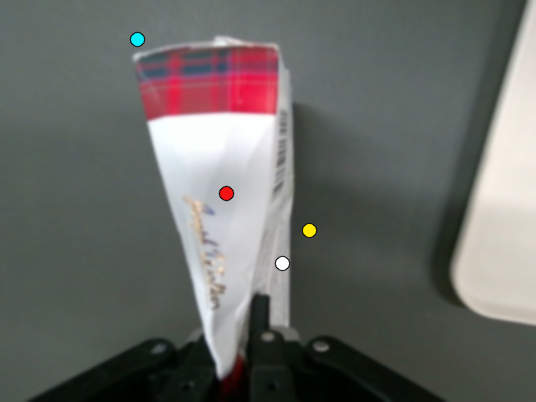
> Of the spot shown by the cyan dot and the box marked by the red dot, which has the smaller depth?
The box marked by the red dot
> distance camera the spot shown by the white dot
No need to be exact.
207 millimetres
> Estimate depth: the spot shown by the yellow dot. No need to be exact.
228 millimetres
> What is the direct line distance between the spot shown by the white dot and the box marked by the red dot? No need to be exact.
124 millimetres
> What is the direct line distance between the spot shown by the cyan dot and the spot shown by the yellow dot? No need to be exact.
169 millimetres
